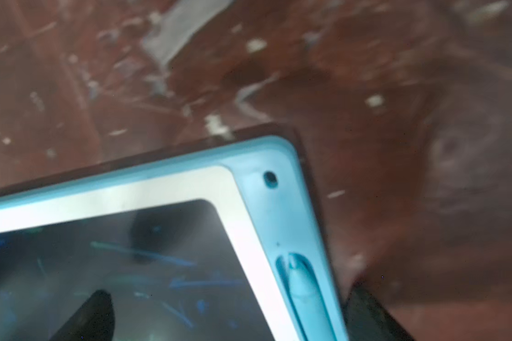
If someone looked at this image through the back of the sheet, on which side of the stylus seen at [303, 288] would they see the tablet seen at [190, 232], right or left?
Right
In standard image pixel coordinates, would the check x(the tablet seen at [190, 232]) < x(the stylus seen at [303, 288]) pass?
Yes
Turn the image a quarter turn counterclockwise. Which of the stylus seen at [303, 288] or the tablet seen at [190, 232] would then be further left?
The tablet
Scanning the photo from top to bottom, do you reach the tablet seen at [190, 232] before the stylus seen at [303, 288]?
Yes
